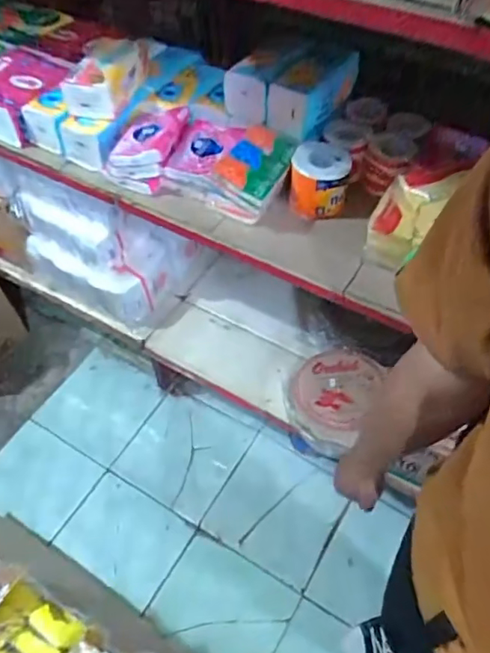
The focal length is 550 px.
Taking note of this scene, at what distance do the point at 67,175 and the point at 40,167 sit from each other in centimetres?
8.7

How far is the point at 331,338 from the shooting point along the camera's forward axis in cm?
127.8

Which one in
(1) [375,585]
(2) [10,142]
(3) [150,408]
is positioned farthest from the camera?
(3) [150,408]

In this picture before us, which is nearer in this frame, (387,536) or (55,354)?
(387,536)

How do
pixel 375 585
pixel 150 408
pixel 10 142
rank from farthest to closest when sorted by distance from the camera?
pixel 150 408 → pixel 375 585 → pixel 10 142

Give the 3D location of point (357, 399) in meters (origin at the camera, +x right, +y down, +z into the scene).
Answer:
(0.243, 0.157, 1.178)

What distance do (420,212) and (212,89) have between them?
51.6 centimetres

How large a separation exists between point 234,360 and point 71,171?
21.67 inches

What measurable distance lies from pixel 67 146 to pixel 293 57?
446 millimetres

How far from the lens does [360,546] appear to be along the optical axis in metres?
1.256

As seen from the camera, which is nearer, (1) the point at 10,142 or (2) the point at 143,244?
(1) the point at 10,142

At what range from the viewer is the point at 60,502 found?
4.439ft

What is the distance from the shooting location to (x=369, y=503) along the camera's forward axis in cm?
73.4

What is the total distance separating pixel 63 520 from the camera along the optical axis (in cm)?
132.5

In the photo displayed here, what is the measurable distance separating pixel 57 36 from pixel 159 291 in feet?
1.988

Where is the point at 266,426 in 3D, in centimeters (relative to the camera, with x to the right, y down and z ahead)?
(5.7, 26.5, 144.6)

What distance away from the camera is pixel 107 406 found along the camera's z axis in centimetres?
151.4

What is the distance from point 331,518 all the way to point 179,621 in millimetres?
418

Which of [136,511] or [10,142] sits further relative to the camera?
[136,511]

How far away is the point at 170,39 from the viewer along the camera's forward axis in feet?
3.996

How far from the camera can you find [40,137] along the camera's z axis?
104.8cm

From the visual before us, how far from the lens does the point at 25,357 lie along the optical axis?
5.196ft

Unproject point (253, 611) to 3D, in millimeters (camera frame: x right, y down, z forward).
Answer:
(18, 641, 1222)
